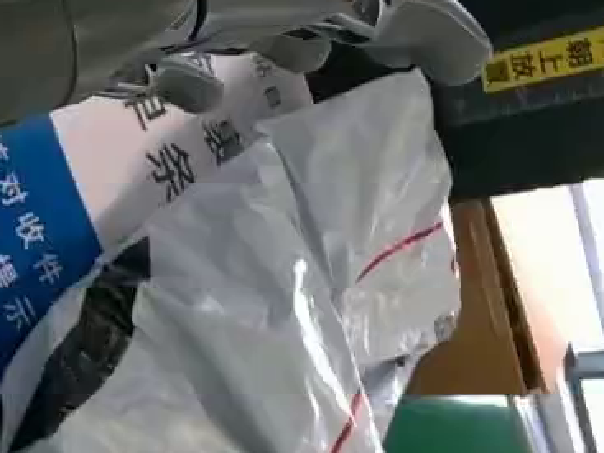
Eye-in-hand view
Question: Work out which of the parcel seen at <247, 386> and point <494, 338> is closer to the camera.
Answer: the parcel seen at <247, 386>

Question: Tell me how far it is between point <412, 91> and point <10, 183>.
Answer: 20.3 cm

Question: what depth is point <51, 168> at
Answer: 30.0 cm

